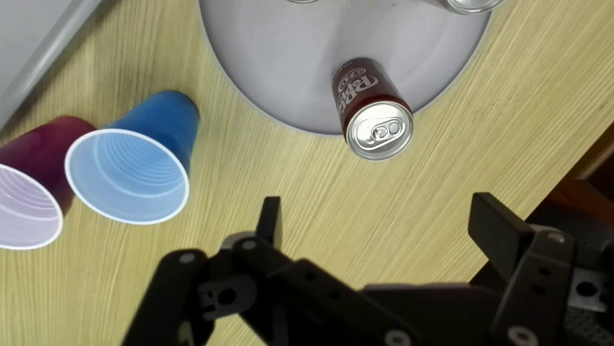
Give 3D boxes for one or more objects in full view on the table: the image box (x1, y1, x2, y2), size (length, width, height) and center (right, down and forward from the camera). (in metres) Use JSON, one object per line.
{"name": "blue plastic cup", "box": [65, 91, 200, 224], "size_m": [0.091, 0.088, 0.119], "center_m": [-0.144, -0.026, 0.326]}

